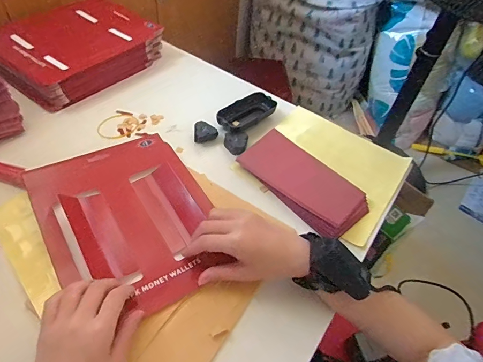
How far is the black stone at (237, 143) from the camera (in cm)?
55.5
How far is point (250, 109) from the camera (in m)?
0.585
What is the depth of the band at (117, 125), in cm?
56.3
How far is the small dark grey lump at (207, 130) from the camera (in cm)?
56.3
